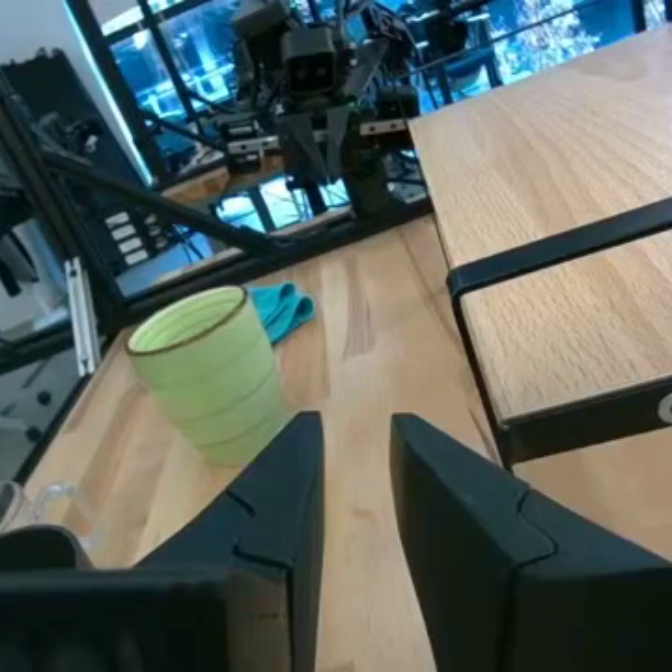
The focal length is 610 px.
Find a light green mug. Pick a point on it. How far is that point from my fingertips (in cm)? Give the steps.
Where the fingertips would meet: pixel (372, 440), depth ≈ 10.9 cm
Light green mug: pixel (200, 353), depth ≈ 36.7 cm
Forward = object depth - fingertip depth = 36.7 - 10.9 = 25.8 cm
Right of the fingertips ≈ -7.8 cm
Down from the fingertips ≈ -0.8 cm
Distance = sqrt(forward^2 + right^2 + down^2) = sqrt(25.8^2 + (-7.8)^2 + (-0.8)^2) = 27.0 cm
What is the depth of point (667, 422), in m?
0.122
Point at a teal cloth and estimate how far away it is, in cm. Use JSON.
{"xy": [284, 307], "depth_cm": 60.3}
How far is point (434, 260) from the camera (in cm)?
60.5
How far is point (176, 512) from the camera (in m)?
0.399
